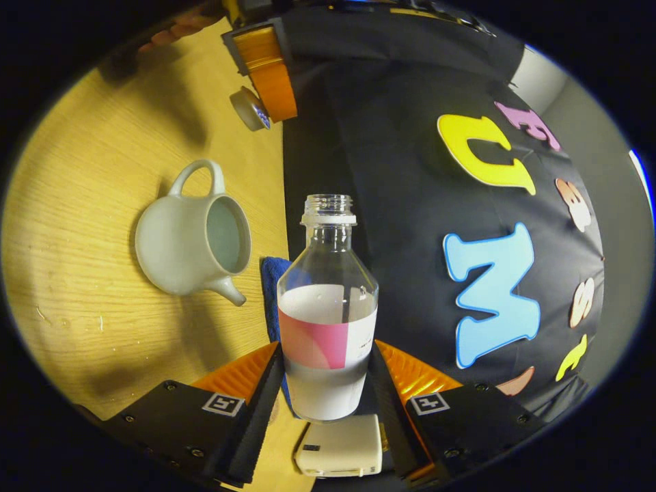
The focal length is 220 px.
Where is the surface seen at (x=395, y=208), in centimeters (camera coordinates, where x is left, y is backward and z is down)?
(-15.3, -47.1, -9.7)

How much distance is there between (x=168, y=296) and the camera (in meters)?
0.132

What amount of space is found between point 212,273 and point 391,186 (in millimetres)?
464

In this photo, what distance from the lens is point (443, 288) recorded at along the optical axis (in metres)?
0.418

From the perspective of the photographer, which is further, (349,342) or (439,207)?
(439,207)

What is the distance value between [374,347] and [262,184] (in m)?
0.390

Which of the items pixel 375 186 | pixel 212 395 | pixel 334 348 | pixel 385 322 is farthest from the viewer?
pixel 375 186

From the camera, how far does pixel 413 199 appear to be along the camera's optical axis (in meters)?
0.467

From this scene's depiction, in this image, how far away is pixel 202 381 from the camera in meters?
0.073

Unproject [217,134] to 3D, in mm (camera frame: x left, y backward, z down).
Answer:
(164, -253, -192)

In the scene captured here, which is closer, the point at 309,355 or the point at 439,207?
the point at 309,355

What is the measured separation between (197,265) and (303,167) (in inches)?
19.56

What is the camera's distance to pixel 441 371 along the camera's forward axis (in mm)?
379

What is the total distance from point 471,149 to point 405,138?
200 mm

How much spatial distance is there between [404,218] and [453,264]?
0.534 ft

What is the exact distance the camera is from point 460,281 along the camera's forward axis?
0.413 meters

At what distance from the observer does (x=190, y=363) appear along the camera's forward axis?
128mm

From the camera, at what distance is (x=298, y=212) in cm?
52.2

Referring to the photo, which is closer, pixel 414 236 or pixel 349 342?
pixel 349 342

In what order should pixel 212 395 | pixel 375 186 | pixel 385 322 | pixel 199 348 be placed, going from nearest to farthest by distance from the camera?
pixel 212 395 < pixel 199 348 < pixel 385 322 < pixel 375 186

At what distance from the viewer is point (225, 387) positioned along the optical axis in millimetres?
73

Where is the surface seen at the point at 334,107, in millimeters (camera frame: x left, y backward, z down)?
(-20, -490, -440)

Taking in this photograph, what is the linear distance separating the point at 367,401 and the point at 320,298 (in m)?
0.501
